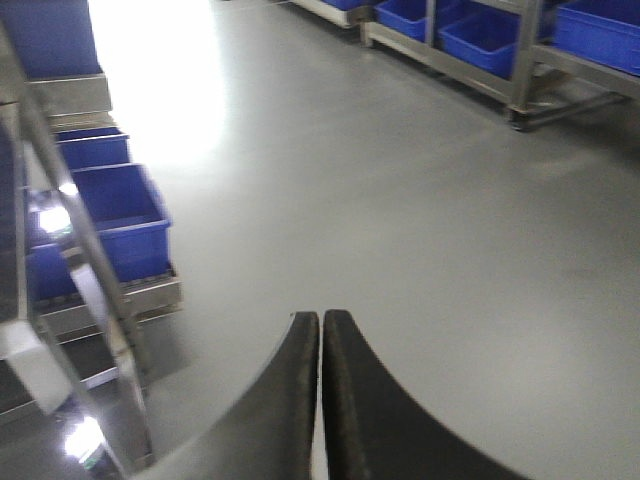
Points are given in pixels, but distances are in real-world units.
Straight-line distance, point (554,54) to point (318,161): 1.1 m.
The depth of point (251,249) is 1.7 m.
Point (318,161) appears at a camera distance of 2.2 m.
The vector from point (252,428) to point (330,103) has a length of 2.7 m.
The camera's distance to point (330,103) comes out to 2.7 m.
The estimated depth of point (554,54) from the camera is 2.0 m.
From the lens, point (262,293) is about 1.6 m away.
